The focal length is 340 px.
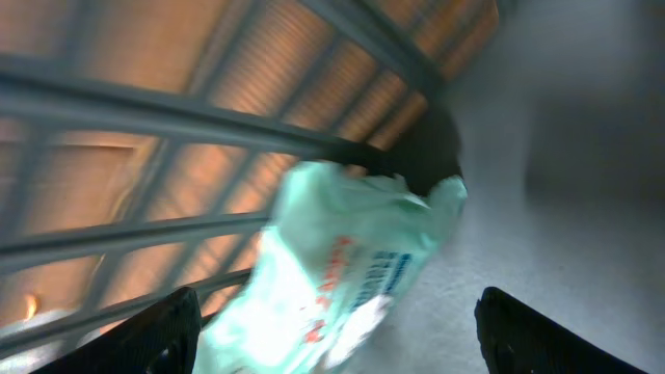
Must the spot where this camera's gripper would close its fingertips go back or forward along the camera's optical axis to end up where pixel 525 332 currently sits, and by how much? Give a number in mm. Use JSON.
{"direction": "back", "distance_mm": 28}

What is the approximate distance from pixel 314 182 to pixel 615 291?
110 millimetres

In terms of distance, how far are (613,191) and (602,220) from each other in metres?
0.011

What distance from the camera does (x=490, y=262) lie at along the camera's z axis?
134 millimetres

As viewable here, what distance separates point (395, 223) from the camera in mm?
112

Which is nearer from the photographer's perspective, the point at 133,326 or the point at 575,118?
the point at 133,326

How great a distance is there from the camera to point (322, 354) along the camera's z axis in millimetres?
123

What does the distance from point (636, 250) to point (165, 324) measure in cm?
14.5

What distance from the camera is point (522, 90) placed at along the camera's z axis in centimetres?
12.5

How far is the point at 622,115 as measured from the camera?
0.111 metres

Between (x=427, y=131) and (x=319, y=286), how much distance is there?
0.080 meters

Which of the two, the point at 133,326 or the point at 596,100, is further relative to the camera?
the point at 596,100

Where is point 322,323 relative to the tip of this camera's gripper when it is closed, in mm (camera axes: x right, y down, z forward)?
(-3, 12, 18)

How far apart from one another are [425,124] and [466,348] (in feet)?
0.315

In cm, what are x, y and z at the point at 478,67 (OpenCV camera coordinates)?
(5.6, -4.8, 13.2)

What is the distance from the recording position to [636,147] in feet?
0.360

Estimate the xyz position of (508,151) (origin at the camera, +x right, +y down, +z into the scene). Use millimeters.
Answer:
(66, -14, 128)

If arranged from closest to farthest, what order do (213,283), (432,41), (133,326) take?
(133,326) → (432,41) → (213,283)

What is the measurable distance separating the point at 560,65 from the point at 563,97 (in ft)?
0.036

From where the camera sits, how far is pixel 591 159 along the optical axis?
0.116 metres

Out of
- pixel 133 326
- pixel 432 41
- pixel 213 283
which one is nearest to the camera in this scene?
pixel 133 326

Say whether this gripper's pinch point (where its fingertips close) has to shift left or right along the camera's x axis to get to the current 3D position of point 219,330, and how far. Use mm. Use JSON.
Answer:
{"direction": "left", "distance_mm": 44}

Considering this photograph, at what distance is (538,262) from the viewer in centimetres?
12.5

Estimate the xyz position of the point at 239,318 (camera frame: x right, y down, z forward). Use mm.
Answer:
(-36, 49, 127)

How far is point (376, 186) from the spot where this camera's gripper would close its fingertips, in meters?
0.042

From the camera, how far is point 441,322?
14.5cm
